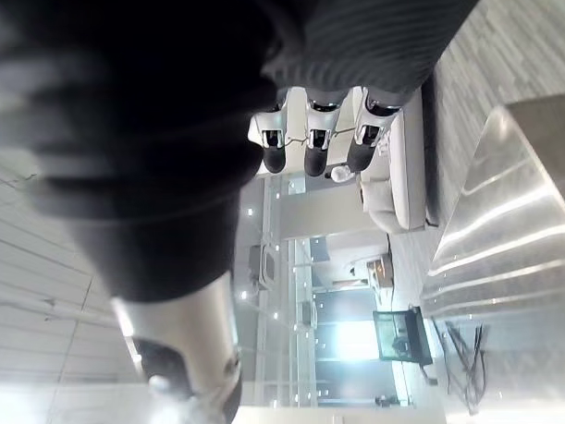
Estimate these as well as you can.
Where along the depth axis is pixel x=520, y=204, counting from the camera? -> 21.8 centimeters
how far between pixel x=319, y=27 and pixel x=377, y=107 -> 7.2 centimeters
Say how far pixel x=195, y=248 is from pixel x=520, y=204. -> 25.4 centimeters
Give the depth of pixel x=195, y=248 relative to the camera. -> 6.0 centimeters
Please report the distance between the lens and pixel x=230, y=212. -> 6.3 centimeters
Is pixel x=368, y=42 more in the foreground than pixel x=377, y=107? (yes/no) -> Yes
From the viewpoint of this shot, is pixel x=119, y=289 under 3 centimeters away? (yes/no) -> No
